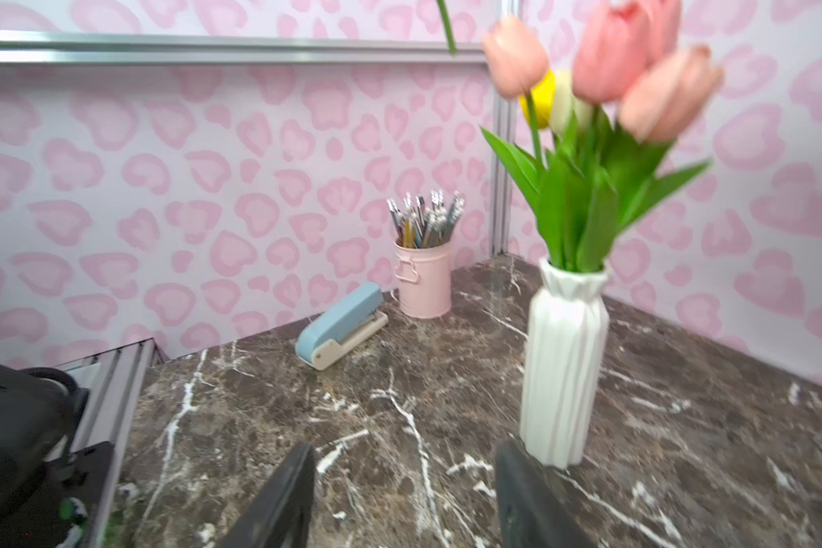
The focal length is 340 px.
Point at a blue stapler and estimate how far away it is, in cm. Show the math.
Location: (352, 321)
Edge pixels: (300, 358), (382, 298)
Size in pixels = √((382 - 300)² + (358 - 298)²) = 102 px
True size ≈ 14.5 cm
Depth = focal length · true size / size in pixels = 340 · 14.5 / 102 = 48.3 cm
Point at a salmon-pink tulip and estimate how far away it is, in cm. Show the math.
Location: (662, 104)
Edge pixels: (649, 71), (696, 116)
Size in pixels = √((696 - 649)² + (116 - 71)²) = 65 px
True size ≈ 3.1 cm
Depth = focal length · true size / size in pixels = 340 · 3.1 / 65 = 16.2 cm
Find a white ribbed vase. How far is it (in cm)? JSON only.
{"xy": [567, 312], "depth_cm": 26.0}
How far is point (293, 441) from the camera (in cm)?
36.3
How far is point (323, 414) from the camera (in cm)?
39.2
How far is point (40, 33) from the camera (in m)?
0.38
